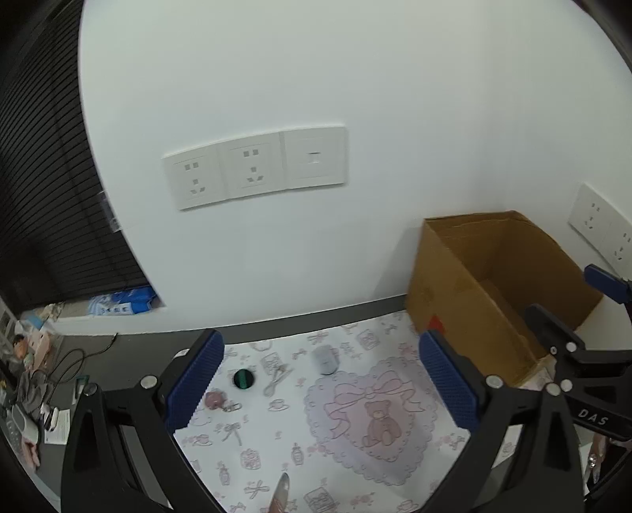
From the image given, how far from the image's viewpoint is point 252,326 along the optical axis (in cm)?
50.1

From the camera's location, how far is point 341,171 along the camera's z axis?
330 mm

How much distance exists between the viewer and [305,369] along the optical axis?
42.0 centimetres

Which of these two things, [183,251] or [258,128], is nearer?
[258,128]

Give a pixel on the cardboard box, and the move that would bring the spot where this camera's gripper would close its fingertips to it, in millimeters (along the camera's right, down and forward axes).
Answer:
(454, 284), offset (193, -1, 183)

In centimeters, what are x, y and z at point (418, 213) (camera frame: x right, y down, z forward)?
(17.5, -8.6, 40.7)

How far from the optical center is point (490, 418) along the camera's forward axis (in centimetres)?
4.7

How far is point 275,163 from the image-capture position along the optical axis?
0.305m

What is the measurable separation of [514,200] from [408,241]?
0.300 metres

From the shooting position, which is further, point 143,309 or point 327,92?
point 143,309

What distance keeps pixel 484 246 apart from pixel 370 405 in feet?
1.345

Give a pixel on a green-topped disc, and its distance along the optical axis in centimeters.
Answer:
(243, 379), 39.1 centimeters

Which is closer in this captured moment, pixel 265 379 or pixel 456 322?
pixel 456 322

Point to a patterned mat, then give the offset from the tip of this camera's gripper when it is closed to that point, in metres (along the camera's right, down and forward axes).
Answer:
(253, 434), offset (-0.115, 0.257, 0.189)

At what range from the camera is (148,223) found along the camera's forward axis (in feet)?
1.034

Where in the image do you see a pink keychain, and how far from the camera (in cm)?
(216,399), 35.4 cm

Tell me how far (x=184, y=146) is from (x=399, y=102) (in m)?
0.303

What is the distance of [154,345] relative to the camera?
45.0cm

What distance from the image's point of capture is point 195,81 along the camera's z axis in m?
0.209

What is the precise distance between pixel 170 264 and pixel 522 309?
75.1cm

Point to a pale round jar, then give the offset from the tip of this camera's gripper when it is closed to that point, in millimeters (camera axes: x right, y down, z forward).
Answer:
[326,359], offset (9, 147, 291)

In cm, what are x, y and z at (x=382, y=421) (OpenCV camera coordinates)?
(10.1, 26.8, 33.1)
